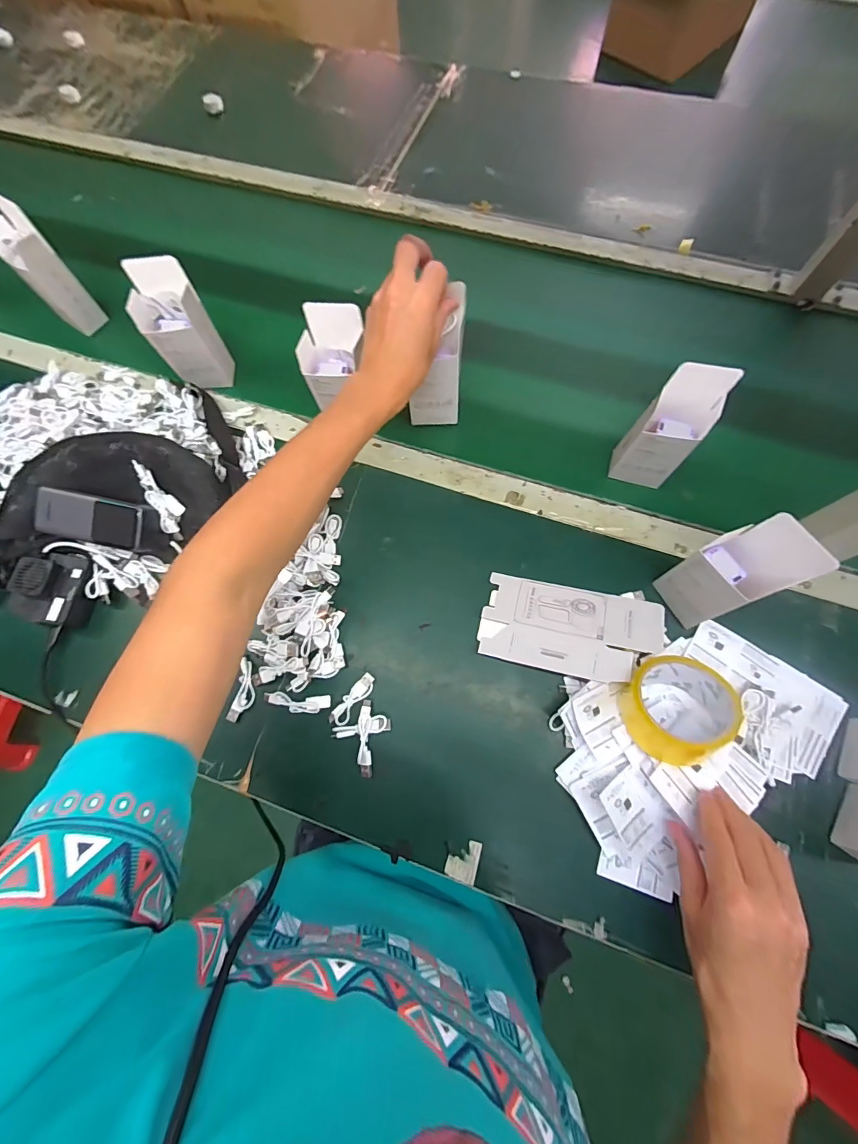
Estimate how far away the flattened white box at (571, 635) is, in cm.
47.7
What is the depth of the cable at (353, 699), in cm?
47.4
